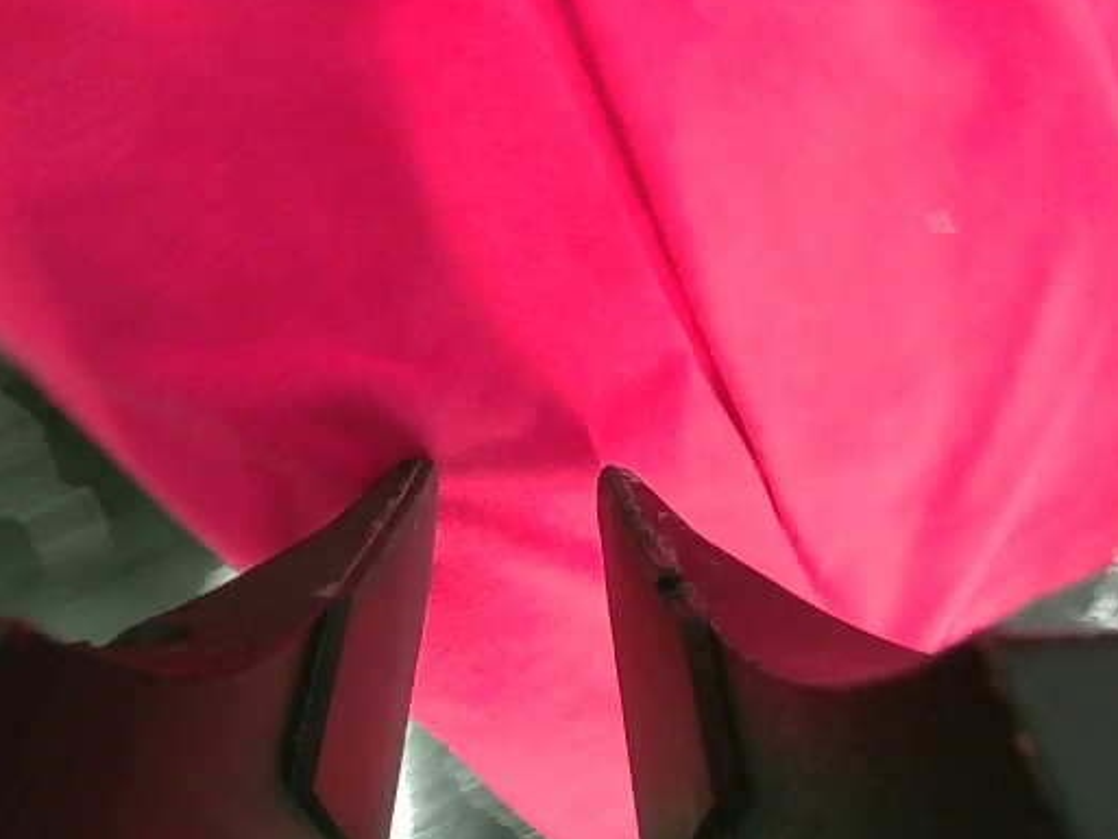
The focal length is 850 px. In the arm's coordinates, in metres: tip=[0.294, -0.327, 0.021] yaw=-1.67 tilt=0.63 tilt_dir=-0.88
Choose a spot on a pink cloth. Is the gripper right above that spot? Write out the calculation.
Pink cloth: pixel (715, 171)
Going straight down, the gripper lands at: (496, 475)
Gap right in the picture ≈ 0.043 m
Gap up in the picture ≈ 0.051 m
Picture right, in the arm's axes = (cos(yaw), sin(yaw)) = (cos(-1.67), sin(-1.67)) = (-0.099, -0.995)
Picture up, in the arm's axes = (-sin(yaw), cos(yaw)) = (0.995, -0.099)
Move = gap right × picture right + gap up × picture up = 0.043 × (-0.099, -0.995) + 0.051 × (0.995, -0.099) = (0.046, -0.048) m
New position = tip + move = (0.294, -0.327) + (0.046, -0.048) = (0.340, -0.375) m
Distance to move = √(0.046² + (-0.048)²) = 0.066 m
Lined up (within 0.02 m)? 0.066 ≥ 0.02, so no
